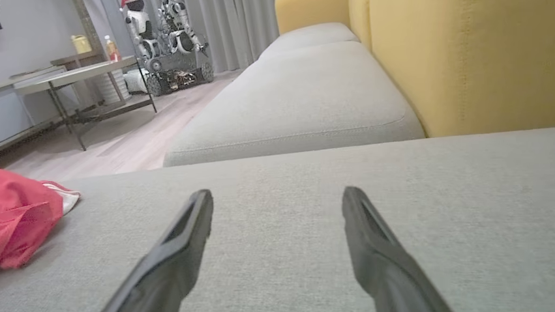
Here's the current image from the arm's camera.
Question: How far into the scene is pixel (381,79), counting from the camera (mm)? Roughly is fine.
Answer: 848

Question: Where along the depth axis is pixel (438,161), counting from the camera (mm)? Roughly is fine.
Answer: 349

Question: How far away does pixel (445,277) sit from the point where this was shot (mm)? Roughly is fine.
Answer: 208

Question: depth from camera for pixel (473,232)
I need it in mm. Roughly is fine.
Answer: 239

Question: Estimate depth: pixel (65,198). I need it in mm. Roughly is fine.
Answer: 436

